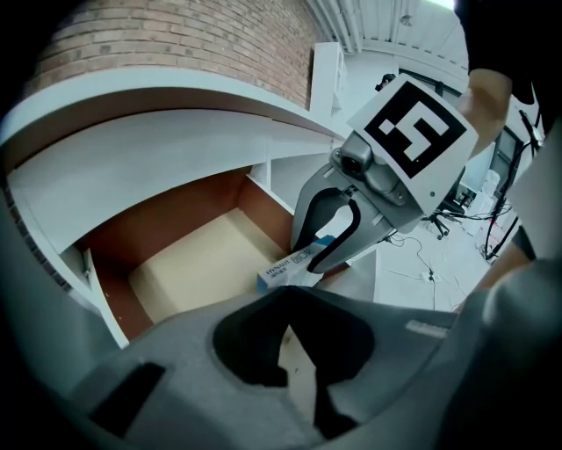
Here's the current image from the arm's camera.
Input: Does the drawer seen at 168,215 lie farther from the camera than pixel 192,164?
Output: yes
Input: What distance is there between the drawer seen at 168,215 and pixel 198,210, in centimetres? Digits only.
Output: 5.9
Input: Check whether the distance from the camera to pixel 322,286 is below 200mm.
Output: no
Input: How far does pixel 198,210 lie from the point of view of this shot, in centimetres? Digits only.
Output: 21.8
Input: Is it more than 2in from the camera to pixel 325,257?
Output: yes
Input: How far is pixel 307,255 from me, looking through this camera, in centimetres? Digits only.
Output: 15.6
